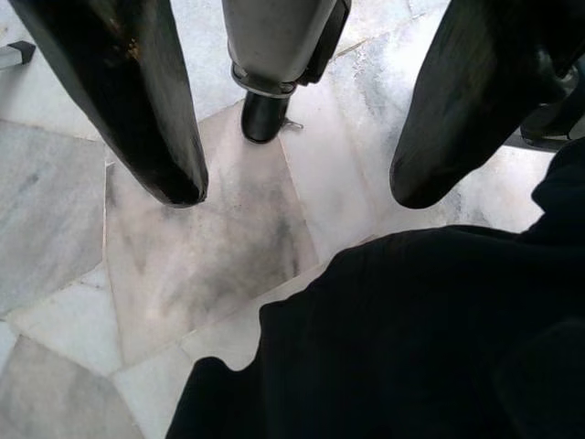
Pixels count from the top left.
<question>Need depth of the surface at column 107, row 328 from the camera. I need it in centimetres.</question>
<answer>Approx. 62.9 centimetres</answer>
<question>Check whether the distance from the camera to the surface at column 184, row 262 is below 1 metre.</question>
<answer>Yes</answer>
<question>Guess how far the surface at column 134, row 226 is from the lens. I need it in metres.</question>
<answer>Approx. 0.616 metres</answer>
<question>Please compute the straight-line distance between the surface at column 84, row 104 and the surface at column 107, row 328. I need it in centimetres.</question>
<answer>Approx. 66.4 centimetres</answer>
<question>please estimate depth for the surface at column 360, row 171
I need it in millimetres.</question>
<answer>Approx. 645 millimetres</answer>
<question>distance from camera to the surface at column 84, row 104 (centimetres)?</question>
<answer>Approx. 6.2 centimetres</answer>
